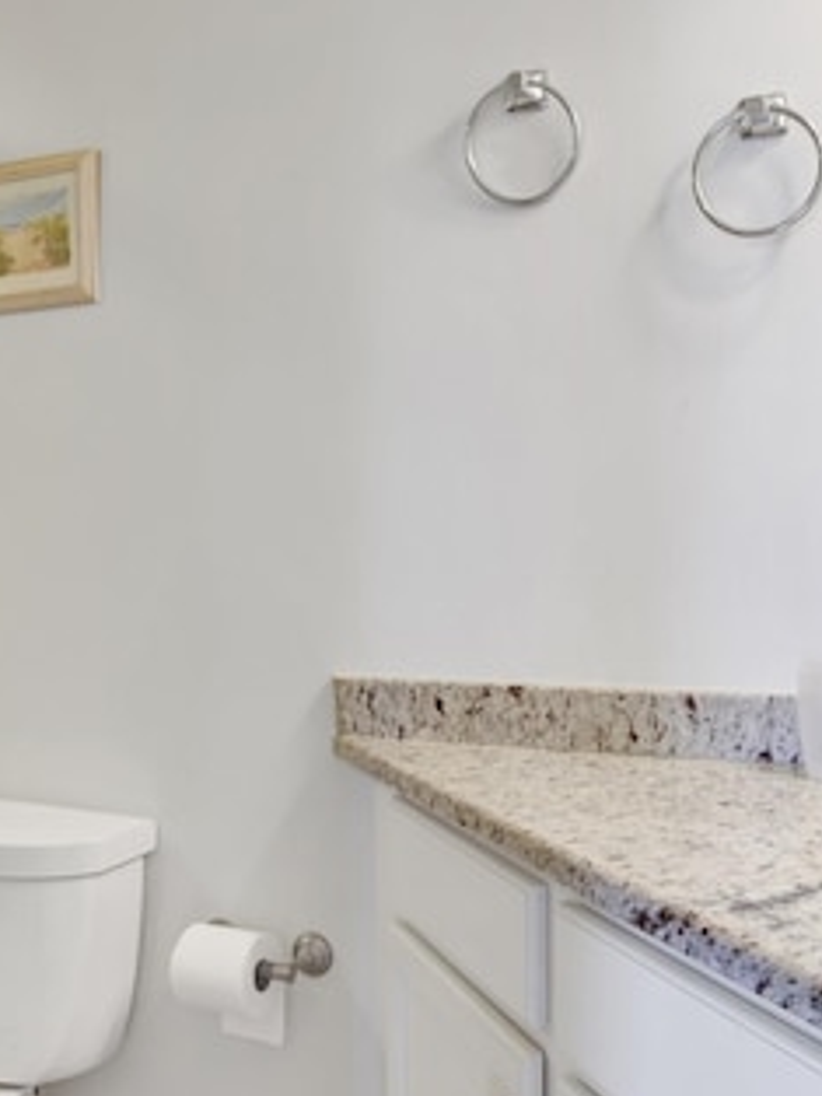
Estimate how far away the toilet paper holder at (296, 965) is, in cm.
141.1
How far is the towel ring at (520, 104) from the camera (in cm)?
130.6
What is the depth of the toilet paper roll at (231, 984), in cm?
139.6
